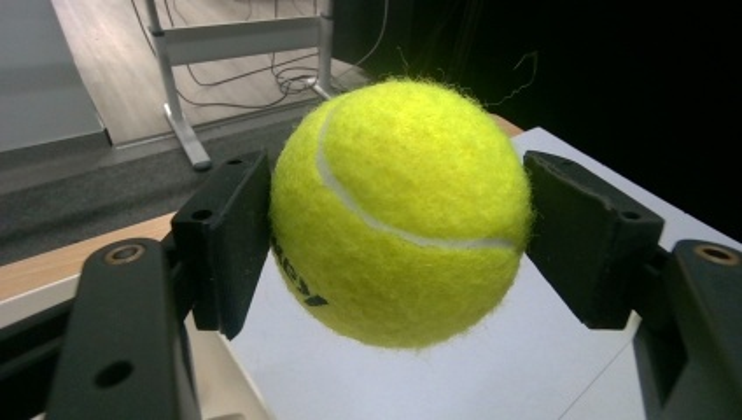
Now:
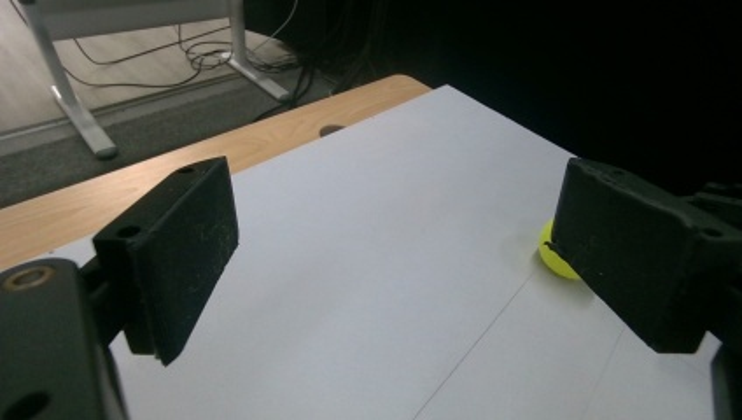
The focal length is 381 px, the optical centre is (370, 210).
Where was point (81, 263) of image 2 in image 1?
hidden
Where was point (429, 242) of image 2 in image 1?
[523, 289]
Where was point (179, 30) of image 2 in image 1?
[273, 57]
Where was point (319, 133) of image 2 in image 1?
hidden
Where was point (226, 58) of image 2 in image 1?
[311, 83]
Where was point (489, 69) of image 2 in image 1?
[575, 106]
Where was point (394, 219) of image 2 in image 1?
hidden
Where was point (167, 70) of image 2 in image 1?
[258, 93]
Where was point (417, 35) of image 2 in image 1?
[500, 69]
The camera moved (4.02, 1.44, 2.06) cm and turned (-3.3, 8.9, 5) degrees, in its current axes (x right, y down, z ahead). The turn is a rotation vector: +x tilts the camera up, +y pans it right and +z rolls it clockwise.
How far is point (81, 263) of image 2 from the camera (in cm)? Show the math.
In image 1: hidden, so can't triangulate
Depth by eye ~ 30.9 cm
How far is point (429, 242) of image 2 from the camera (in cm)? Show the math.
In image 1: (523, 289)
Lens distortion: small
With the camera's turn undone = (523, 289) rotated by (3.3, -8.9, -5) degrees = (462, 253)
Shift in x = 462 - 429 = 33 px
Pixels from centre = 462 - 370 = 92 px
Depth = (focal length * move right - pixels from centre * move ahead) / shift = (381 * 4.02 - 92 * 2.06) / 33 = (1531.62 - 189.52) / 33 = 1342.1 / 33 = 40.7 cm
